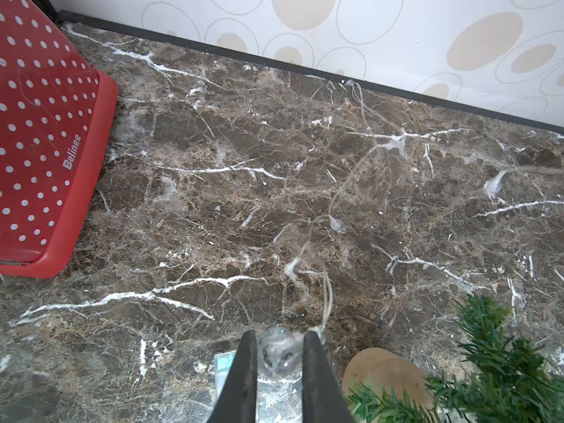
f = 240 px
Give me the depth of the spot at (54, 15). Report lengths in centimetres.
I'd estimate 39.9 cm.

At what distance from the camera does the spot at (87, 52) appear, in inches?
14.9 in.

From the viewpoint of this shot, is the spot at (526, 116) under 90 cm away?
yes

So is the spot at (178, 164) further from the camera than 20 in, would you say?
no

